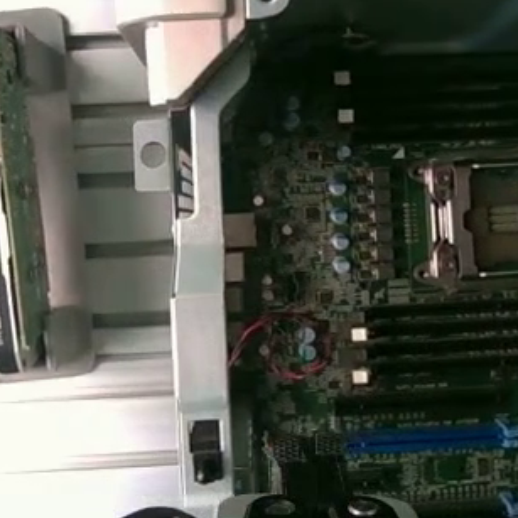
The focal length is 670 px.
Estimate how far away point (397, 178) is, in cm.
36.4
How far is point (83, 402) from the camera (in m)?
0.373
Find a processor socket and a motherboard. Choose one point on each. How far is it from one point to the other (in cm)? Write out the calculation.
Processor socket: pixel (505, 210), depth ≈ 36.3 cm
Motherboard: pixel (456, 291), depth ≈ 36.1 cm
Offset in the image plane ≈ 5.2 cm
Depth offset = 36.3 − 36.1 = 0.2 cm
Straight-line distance = √(offset in the image plane² + depth offset²) = √(5.2² + 0.2²) = 5.2 cm
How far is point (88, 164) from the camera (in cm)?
37.9
